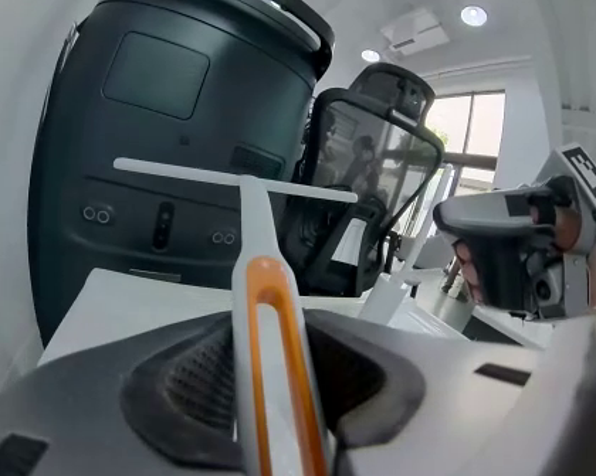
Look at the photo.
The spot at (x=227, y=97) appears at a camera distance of 30.2 centimetres.
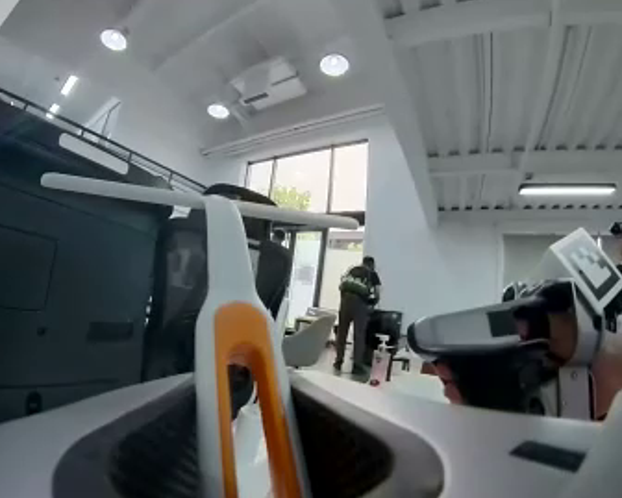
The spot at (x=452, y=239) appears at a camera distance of 454.9 centimetres.
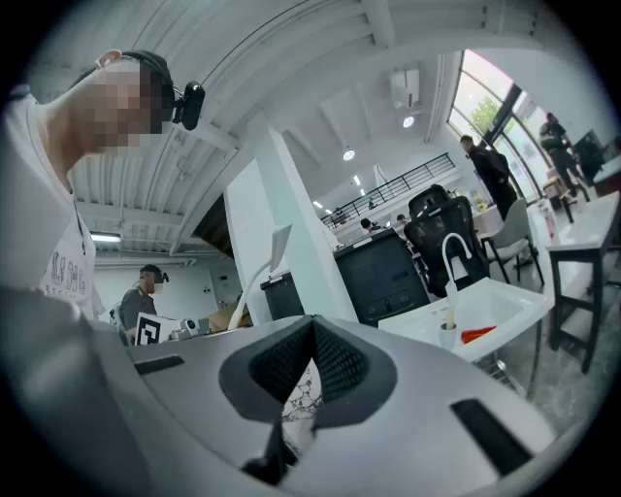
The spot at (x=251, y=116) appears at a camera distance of 118.3 centimetres.
